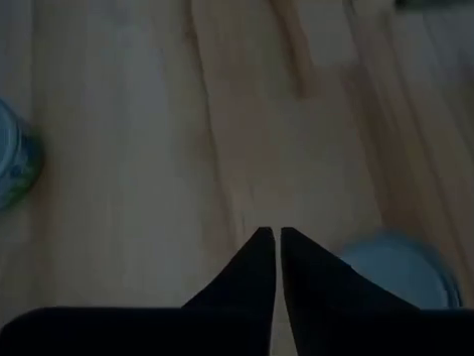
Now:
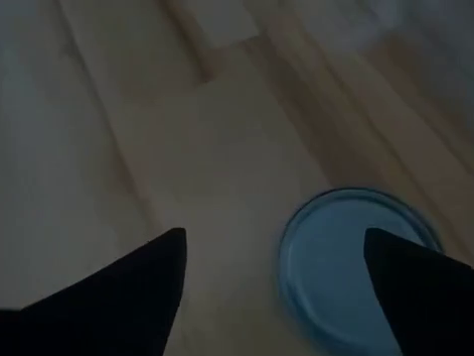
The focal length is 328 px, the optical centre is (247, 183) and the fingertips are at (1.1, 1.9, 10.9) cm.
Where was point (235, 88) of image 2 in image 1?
[323, 108]
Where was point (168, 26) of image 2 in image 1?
[278, 34]
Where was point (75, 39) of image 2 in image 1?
[196, 33]
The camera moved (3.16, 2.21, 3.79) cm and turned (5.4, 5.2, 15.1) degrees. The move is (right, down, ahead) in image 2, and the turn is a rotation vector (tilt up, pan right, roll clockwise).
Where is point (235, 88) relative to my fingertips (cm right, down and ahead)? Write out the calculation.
In image 1: (323, 108)
Lens distortion: small
Without the rotation = (323, 108) rotated by (-5.4, -5.2, -15.1) degrees = (274, 128)
Shift in y = 128 - 88 = 40 px
Pixels from centre = 128 - 183 = -55 px
Depth = (focal length * move down - pixels from centre * move ahead) / shift = (328 * 2.21 - (-55) * 3.79) / 40 = (724.88 - (-208.45)) / 40 = 933.33 / 40 = 23.3 cm
Right of the camera = (x - centre x) * depth / focal length = (235 - 247) * 23.3 / 328 = -0.9 cm
Down from the camera = (y - centre y) * depth / focal length = (88 - 183) * 23.3 / 328 = -6.7 cm
Offset = (right, down, depth) - fingertips = (-0.9, -6.7, 23.3) - (1.1, 1.9, 10.9) = (-2.0, -8.6, 12.4) cm
Is that point where the fingertips would close? no
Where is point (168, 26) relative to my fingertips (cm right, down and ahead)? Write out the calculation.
In image 1: (278, 34)
Lens distortion: small
Without the rotation = (278, 34) rotated by (-5.4, -5.2, -15.1) degrees = (213, 71)
Shift in x = 213 - 168 = 45 px
Pixels from centre = 213 - 247 = -34 px
Depth = (focal length * move right - pixels from centre * move ahead) / shift = (328 * 3.16 - (-34) * 3.79) / 45 = (1036.48 - (-128.86)) / 45 = 1165.34 / 45 = 25.9 cm
Right of the camera = (x - centre x) * depth / focal length = (168 - 247) * 25.9 / 328 = -6.2 cm
Down from the camera = (y - centre y) * depth / focal length = (26 - 183) * 25.9 / 328 = -12.4 cm
Offset = (right, down, depth) - fingertips = (-6.2, -12.4, 25.9) - (1.1, 1.9, 10.9) = (-7.3, -14.3, 15.0) cm
Is that point where the fingertips would close? no
